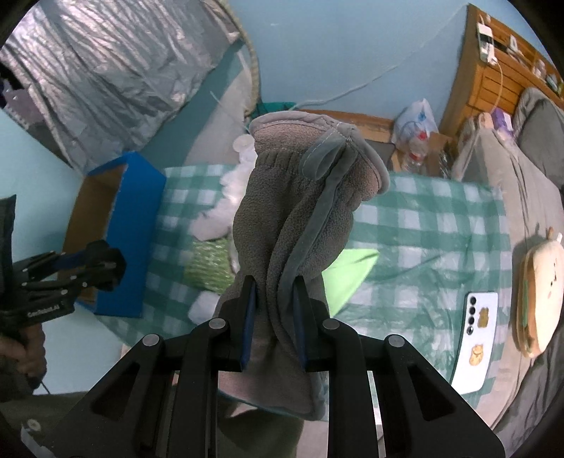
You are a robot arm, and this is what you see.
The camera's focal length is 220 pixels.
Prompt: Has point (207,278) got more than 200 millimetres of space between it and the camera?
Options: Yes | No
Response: Yes

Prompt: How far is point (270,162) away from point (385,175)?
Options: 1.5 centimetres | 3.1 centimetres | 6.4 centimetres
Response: 6.4 centimetres

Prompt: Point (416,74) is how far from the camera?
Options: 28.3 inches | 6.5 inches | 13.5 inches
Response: 28.3 inches

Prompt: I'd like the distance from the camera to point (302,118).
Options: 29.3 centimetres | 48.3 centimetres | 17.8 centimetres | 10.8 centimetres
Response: 10.8 centimetres

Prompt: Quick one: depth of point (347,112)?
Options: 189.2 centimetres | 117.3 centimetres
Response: 117.3 centimetres

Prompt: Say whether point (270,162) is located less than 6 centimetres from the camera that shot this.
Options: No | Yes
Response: No

